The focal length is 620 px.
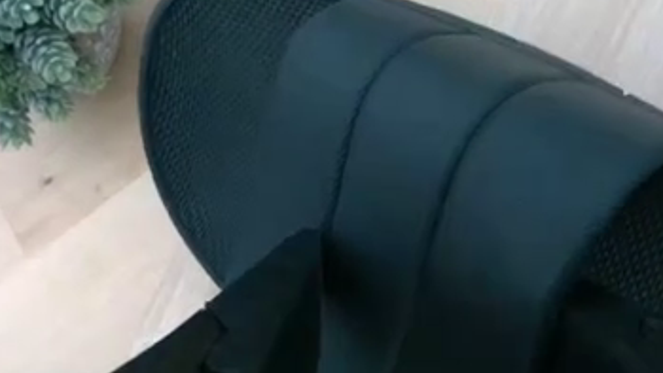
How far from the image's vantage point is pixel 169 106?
0.143 m

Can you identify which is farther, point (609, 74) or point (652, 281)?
point (609, 74)

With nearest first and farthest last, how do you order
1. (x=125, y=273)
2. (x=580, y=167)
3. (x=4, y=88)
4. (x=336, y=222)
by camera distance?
(x=580, y=167), (x=336, y=222), (x=4, y=88), (x=125, y=273)

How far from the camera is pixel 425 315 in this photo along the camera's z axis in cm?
9.2

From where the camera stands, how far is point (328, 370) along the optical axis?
0.357ft

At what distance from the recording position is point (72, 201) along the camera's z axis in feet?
1.203

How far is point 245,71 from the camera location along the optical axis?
0.426ft

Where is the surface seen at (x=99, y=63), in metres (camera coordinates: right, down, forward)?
(-0.122, -0.065, 0.325)

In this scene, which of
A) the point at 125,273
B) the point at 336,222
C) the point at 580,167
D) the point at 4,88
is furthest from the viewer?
the point at 125,273

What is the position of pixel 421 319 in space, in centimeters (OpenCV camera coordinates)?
(1.4, 2.0, 9.2)

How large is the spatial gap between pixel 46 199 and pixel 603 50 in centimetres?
32.3

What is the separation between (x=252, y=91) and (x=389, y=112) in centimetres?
4.2

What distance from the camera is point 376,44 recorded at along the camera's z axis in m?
0.104

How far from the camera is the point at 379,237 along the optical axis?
0.097m

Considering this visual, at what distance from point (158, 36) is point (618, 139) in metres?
0.107

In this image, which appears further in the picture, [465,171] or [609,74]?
[609,74]

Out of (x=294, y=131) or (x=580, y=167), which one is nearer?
(x=580, y=167)

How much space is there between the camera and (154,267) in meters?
0.351

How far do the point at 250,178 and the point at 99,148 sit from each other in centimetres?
26.8

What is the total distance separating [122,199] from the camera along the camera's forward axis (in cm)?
35.9

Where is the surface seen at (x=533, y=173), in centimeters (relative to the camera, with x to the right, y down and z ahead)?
(2.7, -0.2, 8.0)

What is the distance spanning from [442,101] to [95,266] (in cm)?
31.4

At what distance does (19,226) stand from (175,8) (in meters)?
0.283
